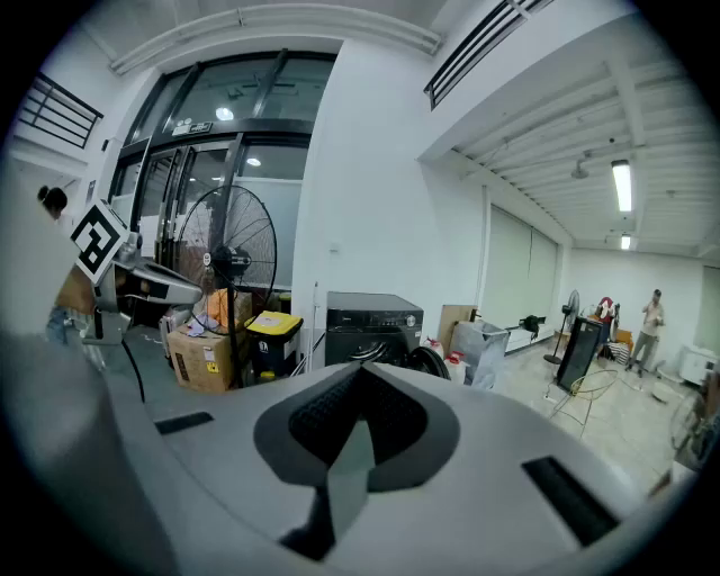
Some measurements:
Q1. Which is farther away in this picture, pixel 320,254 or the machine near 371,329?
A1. pixel 320,254

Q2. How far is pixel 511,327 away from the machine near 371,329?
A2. approximately 3.34 m

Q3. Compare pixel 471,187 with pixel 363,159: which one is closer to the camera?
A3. pixel 363,159

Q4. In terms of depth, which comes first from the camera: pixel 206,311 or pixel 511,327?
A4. pixel 206,311

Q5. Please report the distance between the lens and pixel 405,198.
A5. approximately 1.66 m

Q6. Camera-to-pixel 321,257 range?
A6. approximately 1.55 m

